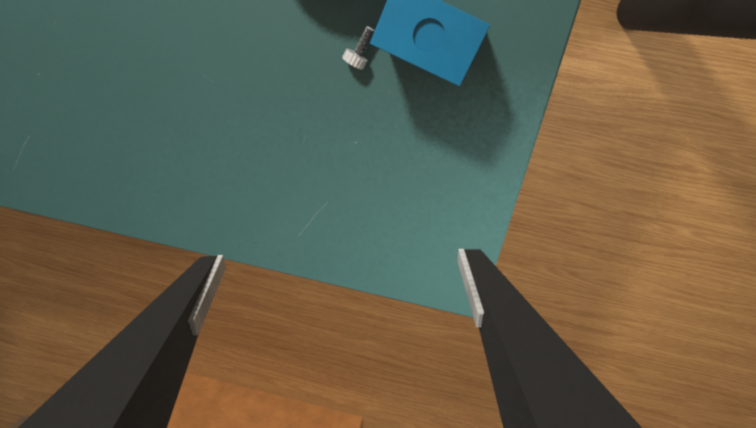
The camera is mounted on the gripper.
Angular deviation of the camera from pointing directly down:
24°
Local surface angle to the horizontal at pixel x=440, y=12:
0°
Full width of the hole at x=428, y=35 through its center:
2.1 centimetres
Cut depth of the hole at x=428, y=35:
0.3 centimetres
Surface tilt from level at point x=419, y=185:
0°
